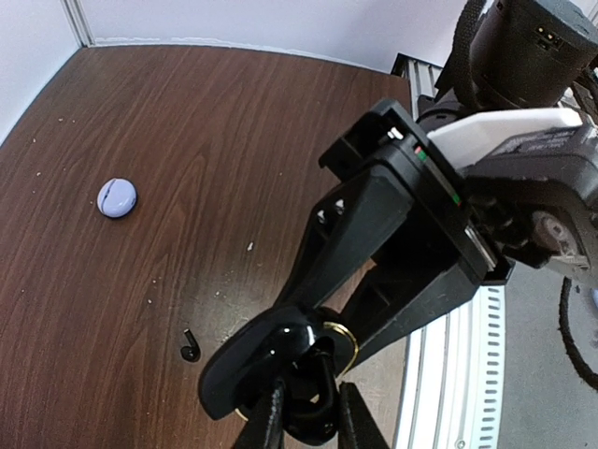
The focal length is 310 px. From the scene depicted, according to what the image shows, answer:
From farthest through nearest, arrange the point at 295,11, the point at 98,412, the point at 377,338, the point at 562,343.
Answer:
the point at 295,11
the point at 562,343
the point at 98,412
the point at 377,338

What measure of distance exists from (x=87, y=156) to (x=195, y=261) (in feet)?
0.807

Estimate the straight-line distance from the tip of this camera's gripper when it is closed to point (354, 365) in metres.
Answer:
0.029

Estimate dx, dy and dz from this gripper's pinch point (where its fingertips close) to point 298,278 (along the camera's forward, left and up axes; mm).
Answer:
(41, 5, 34)

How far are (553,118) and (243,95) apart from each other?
0.444 m

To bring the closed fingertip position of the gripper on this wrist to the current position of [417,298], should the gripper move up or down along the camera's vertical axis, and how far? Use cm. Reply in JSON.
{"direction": "up", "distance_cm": 2.8}

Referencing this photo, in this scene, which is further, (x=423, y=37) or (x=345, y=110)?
(x=423, y=37)

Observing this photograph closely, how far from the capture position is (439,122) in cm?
15.2

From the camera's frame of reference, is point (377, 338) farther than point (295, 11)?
No

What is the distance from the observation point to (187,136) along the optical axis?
39.5cm

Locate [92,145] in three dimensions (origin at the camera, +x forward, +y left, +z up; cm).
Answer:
(37.8, 31.7, 13.0)

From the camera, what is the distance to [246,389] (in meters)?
0.090

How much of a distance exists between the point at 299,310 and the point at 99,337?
297 millimetres

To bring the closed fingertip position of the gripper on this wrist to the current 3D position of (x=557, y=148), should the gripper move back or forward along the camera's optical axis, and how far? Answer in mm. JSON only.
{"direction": "back", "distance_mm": 41}

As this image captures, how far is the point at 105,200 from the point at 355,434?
37.0 centimetres

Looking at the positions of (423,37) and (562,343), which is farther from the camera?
(423,37)

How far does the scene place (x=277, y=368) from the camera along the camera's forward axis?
0.298ft

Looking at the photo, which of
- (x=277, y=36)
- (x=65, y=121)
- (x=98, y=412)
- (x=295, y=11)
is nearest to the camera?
(x=98, y=412)

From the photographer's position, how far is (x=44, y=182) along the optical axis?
0.345 metres

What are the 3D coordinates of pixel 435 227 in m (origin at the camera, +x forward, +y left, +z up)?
(0.115, -0.050, 0.002)

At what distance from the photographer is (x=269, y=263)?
0.330m

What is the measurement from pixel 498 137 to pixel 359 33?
52.6cm

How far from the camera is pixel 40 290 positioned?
0.285m

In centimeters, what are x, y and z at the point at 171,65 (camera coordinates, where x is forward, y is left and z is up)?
(46.0, 23.6, 29.1)

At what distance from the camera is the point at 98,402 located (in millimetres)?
246

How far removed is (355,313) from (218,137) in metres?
0.332

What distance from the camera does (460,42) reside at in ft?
0.431
